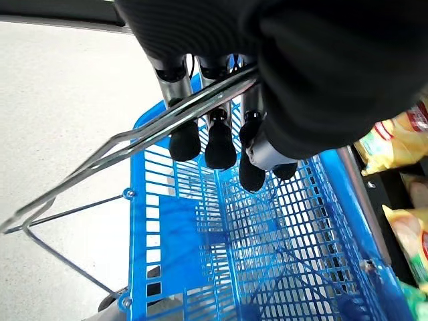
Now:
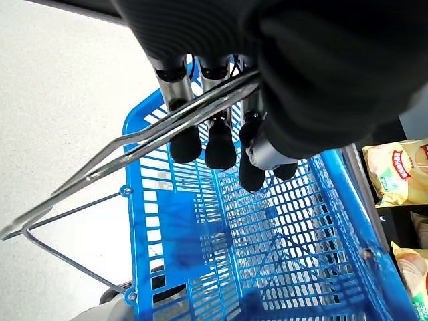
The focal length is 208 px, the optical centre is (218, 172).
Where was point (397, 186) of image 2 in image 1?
[381, 149]
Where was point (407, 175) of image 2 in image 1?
[390, 136]
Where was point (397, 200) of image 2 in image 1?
[384, 164]
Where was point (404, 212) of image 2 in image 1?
[394, 174]
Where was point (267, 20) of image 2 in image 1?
on the gripper
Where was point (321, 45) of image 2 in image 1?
on the gripper
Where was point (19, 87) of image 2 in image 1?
out of view
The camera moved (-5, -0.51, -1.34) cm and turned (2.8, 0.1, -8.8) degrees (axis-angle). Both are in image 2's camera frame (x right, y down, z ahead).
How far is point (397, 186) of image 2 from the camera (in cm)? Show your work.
In image 1: (381, 149)
Lens distortion: small
With the camera's turn undone = (381, 149) rotated by (-2.8, -0.1, 8.8) degrees = (381, 184)
Disparity in x = 381 − 397 = -16 px
Pixels from centre = 381 − 218 = 163 px
Depth = (focal length × move right − pixels from centre × move ahead) ÷ disparity = (208 × (-5) − 163 × (-1.34)) ÷ (-16) = (-1040 − (-218.42)) ÷ (-16) = -821.58 ÷ (-16) = 51.3 cm
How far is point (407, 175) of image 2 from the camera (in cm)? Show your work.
In image 1: (390, 136)
Lens distortion: small
With the camera's turn undone = (390, 136) rotated by (-2.8, -0.1, 8.8) degrees = (391, 173)
Disparity in x = 391 − 407 = -16 px
Pixels from centre = 391 − 218 = 173 px
Depth = (focal length × move right − pixels from centre × move ahead) ÷ disparity = (208 × (-5) − 173 × (-1.34)) ÷ (-16) = (-1040 − (-231.82)) ÷ (-16) = -808.18 ÷ (-16) = 50.5 cm
